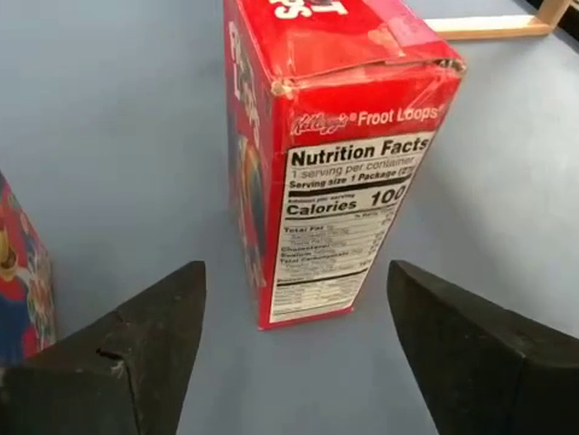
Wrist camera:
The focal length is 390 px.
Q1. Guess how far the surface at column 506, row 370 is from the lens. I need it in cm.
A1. 6.3

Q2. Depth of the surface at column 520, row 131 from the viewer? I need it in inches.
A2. 10.9

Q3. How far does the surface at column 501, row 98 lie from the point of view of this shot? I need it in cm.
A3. 29.9

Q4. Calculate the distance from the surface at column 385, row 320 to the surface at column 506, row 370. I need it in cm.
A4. 12.1

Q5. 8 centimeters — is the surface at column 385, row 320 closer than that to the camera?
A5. no

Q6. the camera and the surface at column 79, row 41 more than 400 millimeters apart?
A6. no

